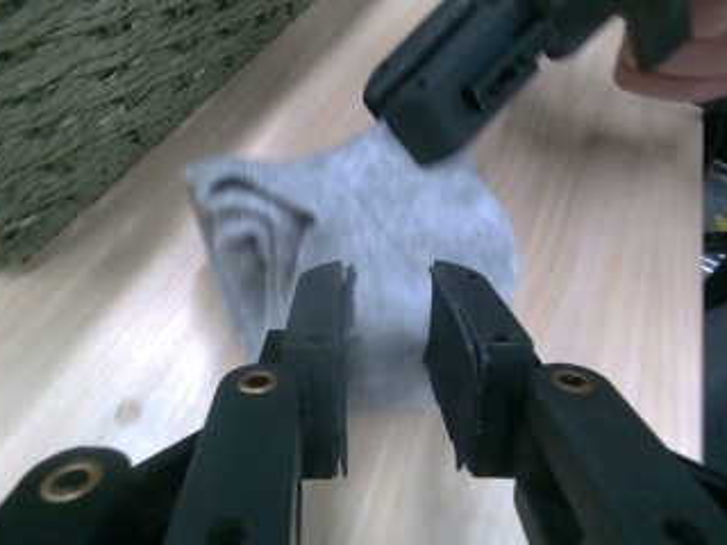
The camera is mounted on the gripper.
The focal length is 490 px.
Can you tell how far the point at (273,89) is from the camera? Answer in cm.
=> Around 19.9 centimeters
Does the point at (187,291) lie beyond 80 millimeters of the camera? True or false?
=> True
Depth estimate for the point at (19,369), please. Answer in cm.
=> Around 11.9 centimeters
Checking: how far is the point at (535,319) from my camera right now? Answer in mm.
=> Around 167 millimeters
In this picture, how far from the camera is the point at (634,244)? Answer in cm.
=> Around 19.9 centimeters
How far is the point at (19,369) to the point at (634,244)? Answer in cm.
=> Around 21.2 centimeters
